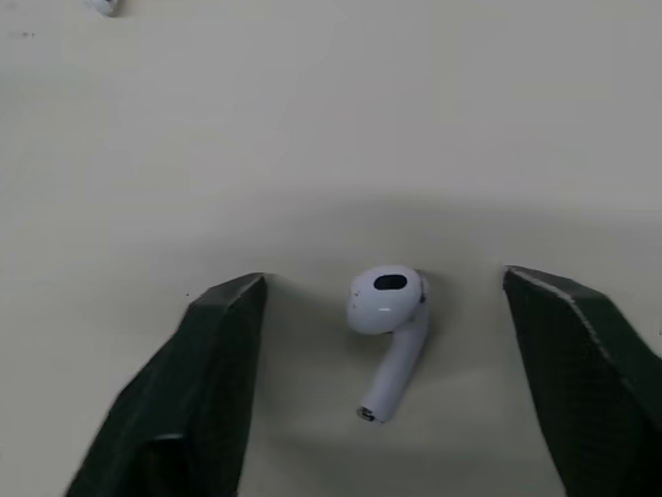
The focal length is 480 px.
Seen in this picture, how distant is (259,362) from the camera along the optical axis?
0.101 meters

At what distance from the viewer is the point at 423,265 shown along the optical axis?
0.101m

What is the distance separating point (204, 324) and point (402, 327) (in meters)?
0.040

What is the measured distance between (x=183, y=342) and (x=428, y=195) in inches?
2.37

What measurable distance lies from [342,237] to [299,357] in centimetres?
2.7

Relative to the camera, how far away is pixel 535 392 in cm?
8.6

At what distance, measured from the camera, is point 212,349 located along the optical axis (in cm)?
7.0

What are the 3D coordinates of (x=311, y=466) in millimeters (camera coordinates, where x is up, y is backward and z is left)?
(-43, -96, 4)

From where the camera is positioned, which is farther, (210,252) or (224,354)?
(210,252)

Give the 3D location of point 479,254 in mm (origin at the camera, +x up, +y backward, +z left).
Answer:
(-1, -102, -32)

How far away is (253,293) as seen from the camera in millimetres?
94

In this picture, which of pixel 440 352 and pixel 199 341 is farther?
pixel 440 352

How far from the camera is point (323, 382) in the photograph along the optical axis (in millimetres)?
99

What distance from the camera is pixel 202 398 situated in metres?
0.065

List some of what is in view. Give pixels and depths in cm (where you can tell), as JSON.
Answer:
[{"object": "earbud", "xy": [385, 312], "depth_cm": 8.9}, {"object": "table", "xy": [505, 91]}]

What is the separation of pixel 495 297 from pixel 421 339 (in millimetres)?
19

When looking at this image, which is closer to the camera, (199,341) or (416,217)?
(199,341)

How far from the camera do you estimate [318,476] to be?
96mm
